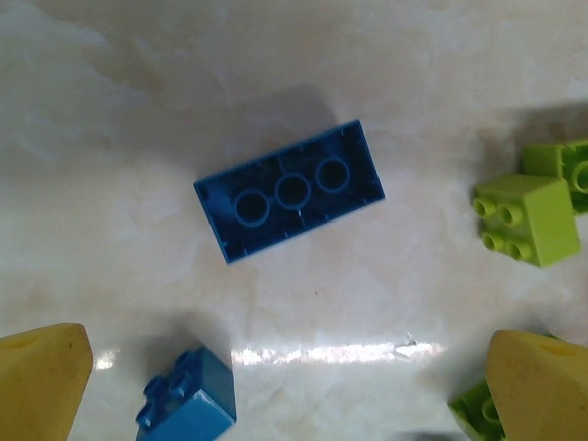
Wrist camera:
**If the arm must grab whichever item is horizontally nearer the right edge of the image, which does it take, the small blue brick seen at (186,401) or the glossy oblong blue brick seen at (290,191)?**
the glossy oblong blue brick

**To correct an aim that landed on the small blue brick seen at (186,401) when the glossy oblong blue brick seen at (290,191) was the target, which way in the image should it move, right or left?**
right

